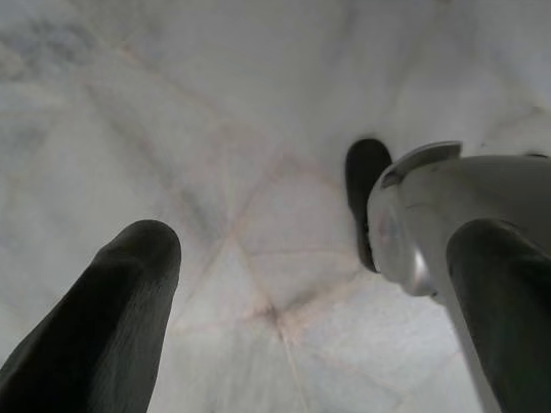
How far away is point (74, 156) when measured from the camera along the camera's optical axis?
60.1cm

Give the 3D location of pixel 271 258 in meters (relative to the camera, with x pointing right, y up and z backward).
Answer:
(-0.006, -0.077, -0.605)

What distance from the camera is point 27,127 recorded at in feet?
1.963

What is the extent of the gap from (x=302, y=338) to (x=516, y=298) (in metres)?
0.574

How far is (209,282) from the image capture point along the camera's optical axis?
2.015 ft

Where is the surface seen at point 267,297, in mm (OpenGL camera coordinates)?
(-12, -136, -612)

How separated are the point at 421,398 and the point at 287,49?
55.0cm

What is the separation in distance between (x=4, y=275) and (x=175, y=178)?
0.309 metres

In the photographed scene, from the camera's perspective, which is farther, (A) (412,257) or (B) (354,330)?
(B) (354,330)

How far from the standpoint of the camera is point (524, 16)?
0.551 m

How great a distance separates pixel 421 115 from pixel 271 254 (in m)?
0.287

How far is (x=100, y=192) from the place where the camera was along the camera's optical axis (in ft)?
1.990

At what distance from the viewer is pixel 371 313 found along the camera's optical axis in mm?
606

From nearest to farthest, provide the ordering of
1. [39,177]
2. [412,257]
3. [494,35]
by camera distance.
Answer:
[412,257], [494,35], [39,177]

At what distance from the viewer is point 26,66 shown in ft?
1.923

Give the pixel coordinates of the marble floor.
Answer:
[211,98]

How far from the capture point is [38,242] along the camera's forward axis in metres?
0.623

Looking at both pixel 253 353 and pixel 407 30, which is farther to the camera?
pixel 253 353
